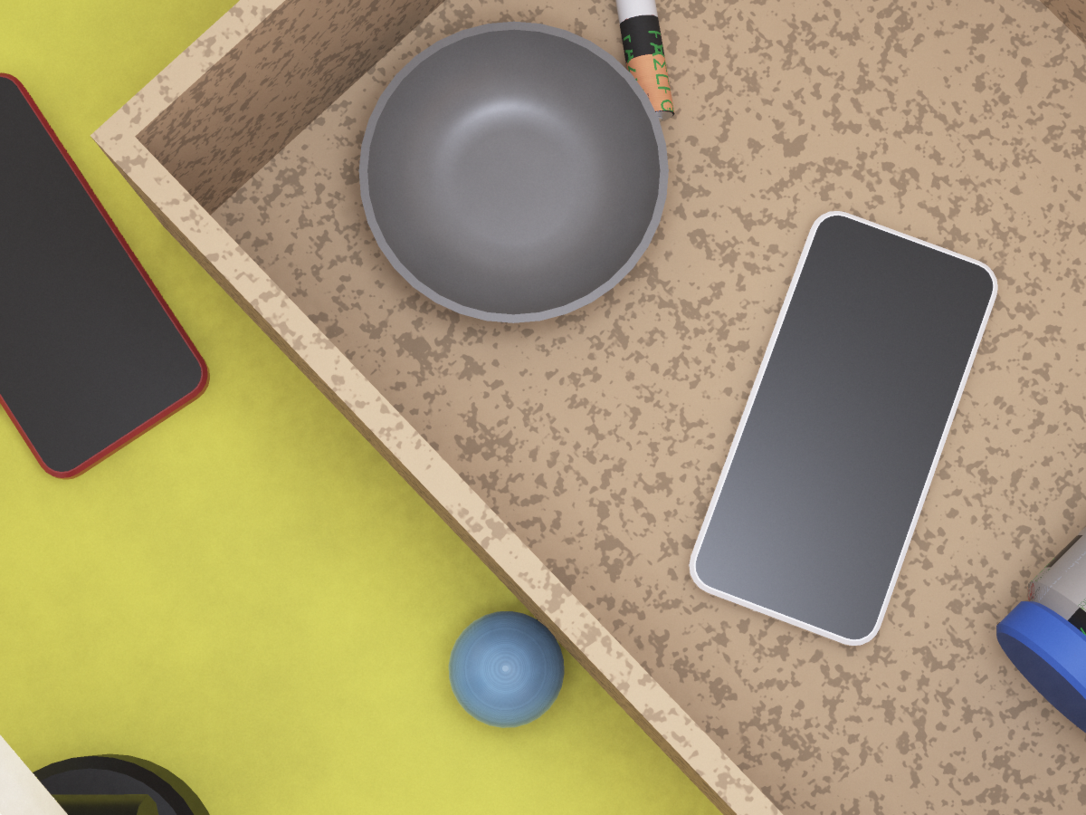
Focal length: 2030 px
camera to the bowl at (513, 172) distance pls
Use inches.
Roughly 28.9 inches.
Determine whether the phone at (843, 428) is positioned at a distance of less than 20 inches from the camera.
Nope.
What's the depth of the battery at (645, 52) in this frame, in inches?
Roughly 28.8 inches.
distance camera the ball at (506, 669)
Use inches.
Roughly 26.6 inches.
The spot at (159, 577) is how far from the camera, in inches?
Roughly 28.4 inches.
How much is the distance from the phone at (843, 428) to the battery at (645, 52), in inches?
Roughly 6.0 inches.
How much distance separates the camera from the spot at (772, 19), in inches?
Roughly 29.4 inches.
